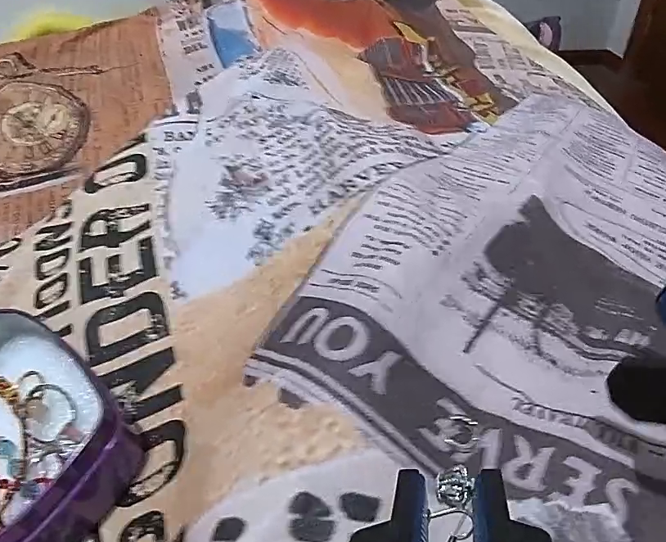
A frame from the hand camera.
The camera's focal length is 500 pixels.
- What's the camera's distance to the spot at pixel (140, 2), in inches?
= 43.6
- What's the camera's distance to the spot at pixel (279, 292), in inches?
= 7.5
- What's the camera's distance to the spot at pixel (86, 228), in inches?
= 9.7
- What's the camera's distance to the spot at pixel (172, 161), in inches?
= 11.4
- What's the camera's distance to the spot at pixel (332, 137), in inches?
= 10.2
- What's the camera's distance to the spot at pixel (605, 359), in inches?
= 5.9
